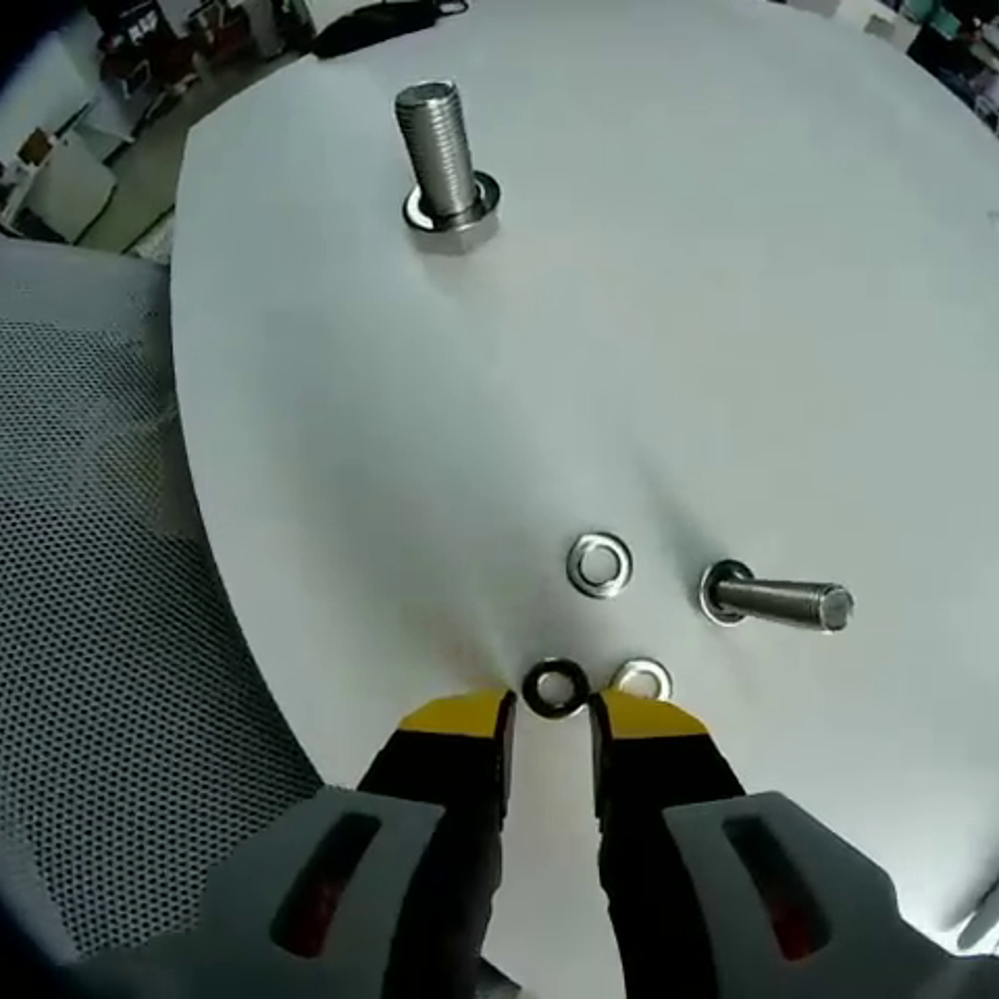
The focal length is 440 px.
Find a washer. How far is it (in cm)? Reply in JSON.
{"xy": [594, 542], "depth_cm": 12.8}
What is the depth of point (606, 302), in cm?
14.0
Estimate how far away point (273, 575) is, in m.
0.130
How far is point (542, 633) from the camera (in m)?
0.126
